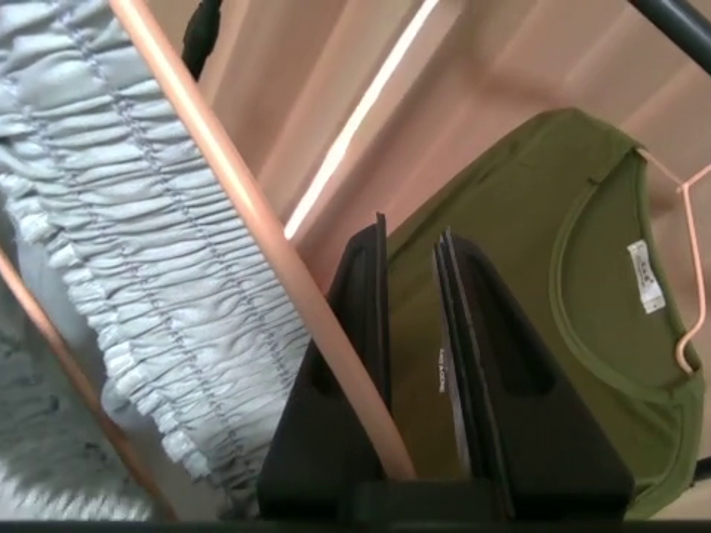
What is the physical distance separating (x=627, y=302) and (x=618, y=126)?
0.842 feet

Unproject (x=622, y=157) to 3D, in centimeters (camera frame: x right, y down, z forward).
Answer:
(23.8, -9.7, 41.3)

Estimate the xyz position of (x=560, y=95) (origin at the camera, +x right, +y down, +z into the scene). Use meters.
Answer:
(0.238, -0.198, 0.543)

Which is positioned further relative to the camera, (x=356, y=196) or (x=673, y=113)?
(x=356, y=196)

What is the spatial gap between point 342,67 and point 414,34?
0.11 m

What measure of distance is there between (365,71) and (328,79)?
0.06 metres

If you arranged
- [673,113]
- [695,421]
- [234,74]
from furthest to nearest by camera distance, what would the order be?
[234,74]
[673,113]
[695,421]

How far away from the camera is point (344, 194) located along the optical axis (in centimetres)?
76.4

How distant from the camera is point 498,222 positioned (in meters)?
0.54

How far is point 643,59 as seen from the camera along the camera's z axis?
0.48 meters

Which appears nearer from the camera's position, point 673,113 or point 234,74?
point 673,113

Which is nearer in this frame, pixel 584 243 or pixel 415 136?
pixel 584 243

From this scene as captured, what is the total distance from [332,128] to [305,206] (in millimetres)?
160

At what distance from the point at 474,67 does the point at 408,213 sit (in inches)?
9.54

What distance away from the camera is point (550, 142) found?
0.50m

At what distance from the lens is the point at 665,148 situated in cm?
52.5

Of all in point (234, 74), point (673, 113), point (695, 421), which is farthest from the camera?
point (234, 74)

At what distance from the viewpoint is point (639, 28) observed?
466 millimetres

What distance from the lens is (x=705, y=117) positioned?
19.40 inches

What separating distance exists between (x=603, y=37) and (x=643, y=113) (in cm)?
9.6

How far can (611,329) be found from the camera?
1.266 feet

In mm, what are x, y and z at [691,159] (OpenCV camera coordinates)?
(378, -121, 519)

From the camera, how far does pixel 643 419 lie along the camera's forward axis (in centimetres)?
35.0
